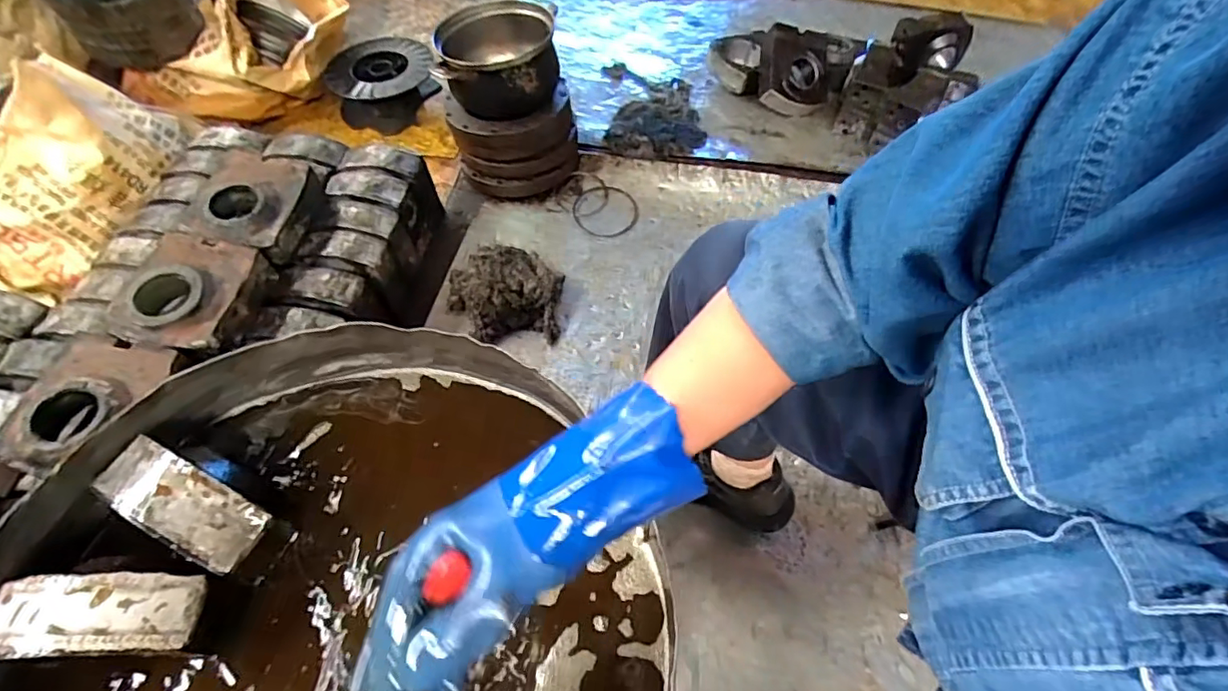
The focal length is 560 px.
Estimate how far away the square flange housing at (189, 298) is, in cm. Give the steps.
Edge pixels: (116, 294), (265, 294)
True span ≈ 21.6 cm
Span in pixels = 265 − 116 = 149 px
Distance = focal length × true span ÷ span in pixels = 560 × 21.6 ÷ 149 = 81.2 cm
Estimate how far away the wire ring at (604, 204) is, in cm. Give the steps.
Edge pixels: (571, 211), (640, 211)
True span ≈ 12.7 cm
Span in pixels = 640 − 571 = 69 px
Distance = focal length × true span ÷ span in pixels = 560 × 12.7 ÷ 69 = 103.1 cm
